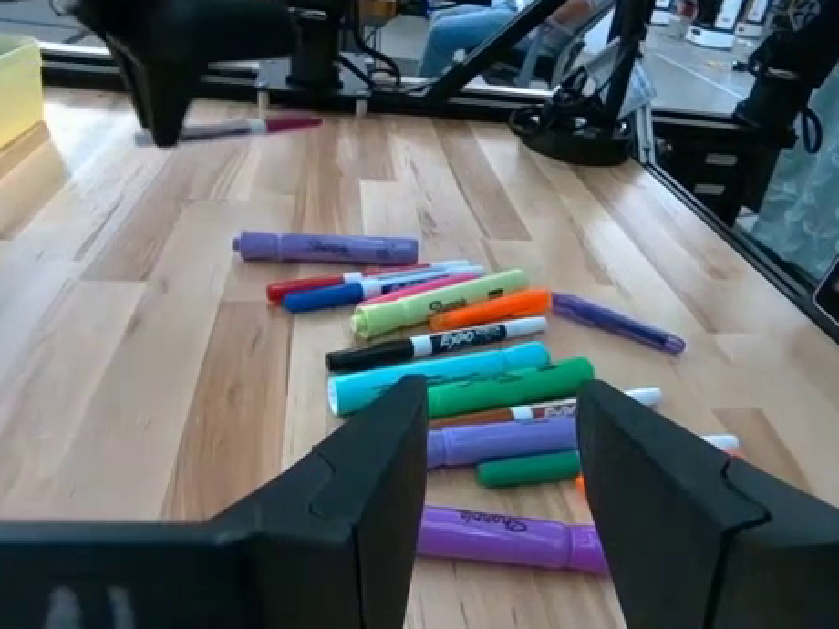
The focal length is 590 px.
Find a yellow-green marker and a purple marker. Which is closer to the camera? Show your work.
Yellow-green marker: pixel (376, 319), depth: about 34.3 cm
Purple marker: pixel (462, 535), depth: about 23.0 cm
Depths: 23.0 < 34.3
Answer: purple marker
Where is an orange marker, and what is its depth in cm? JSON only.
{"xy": [522, 303], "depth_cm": 38.2}
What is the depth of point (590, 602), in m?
0.227
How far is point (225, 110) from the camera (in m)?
0.649
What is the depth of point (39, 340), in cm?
30.7
